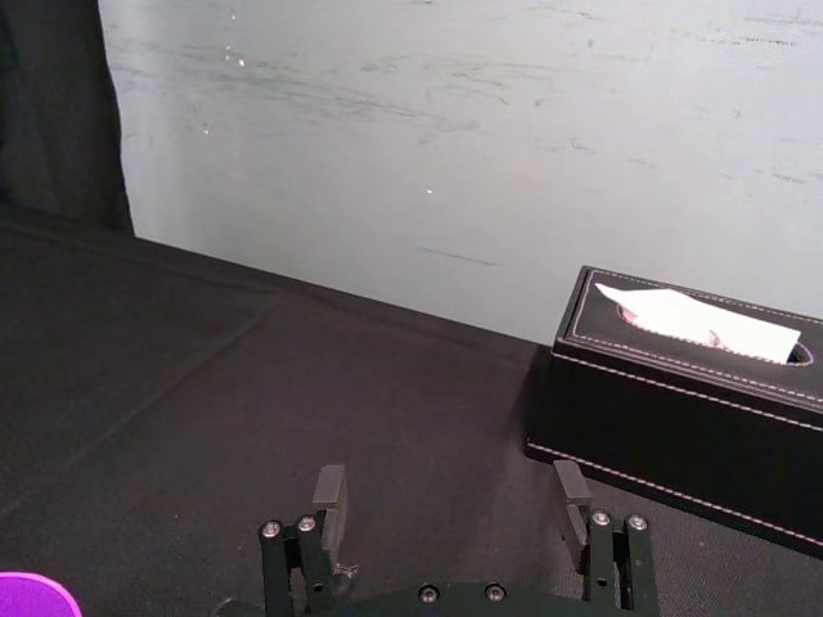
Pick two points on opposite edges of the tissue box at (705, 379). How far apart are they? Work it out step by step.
Real size ≈ 14.2 cm
Edge pixels: (663, 500), (733, 300)
Apparent size = √((733 - 663)² + (500 - 300)²) = 212 px
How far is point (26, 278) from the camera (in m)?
0.497
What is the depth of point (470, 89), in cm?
64.5
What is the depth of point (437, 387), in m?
0.404
